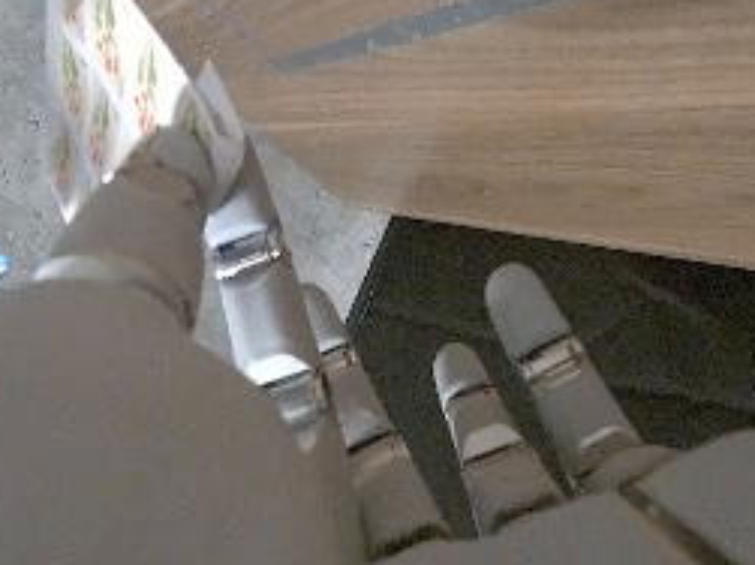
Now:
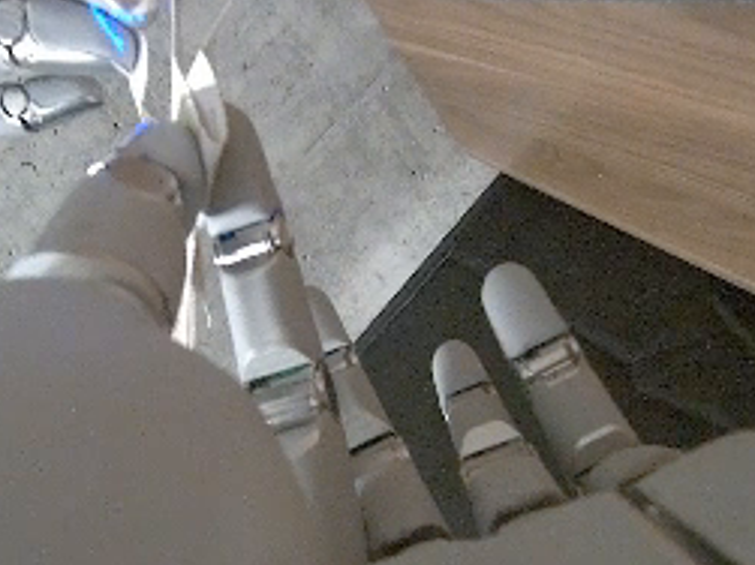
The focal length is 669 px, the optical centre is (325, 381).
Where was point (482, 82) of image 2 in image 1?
[349, 139]
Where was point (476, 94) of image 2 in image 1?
[347, 152]
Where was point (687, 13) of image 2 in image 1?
[518, 23]
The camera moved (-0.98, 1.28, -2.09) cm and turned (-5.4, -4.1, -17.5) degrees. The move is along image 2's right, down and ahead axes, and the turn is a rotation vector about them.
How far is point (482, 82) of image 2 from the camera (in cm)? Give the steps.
In image 1: (349, 139)
Lens distortion: small, but non-square pixels can throw off triangulation
Estimated depth ≈ 66.4 cm
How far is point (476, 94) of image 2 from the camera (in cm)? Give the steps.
In image 1: (347, 152)
Lens distortion: small, but non-square pixels can throw off triangulation
Estimated depth ≈ 70.1 cm
